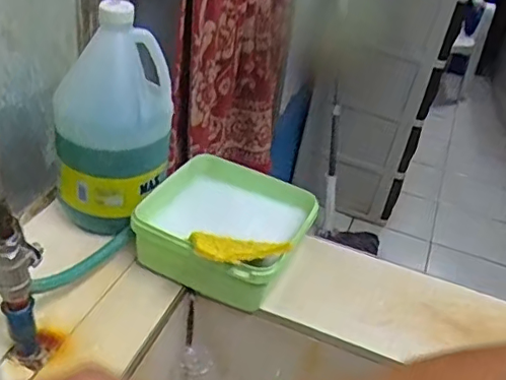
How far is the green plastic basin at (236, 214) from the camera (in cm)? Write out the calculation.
Opposite edges: (147, 195), (288, 263)
True size ≈ 20.3 cm
Apparent size = √((288 - 147)² + (263 - 195)²) = 157 px
Focal length ≈ 580 px
Distance = focal length × true size / apparent size = 580 × 20.3 / 157 = 75.0 cm
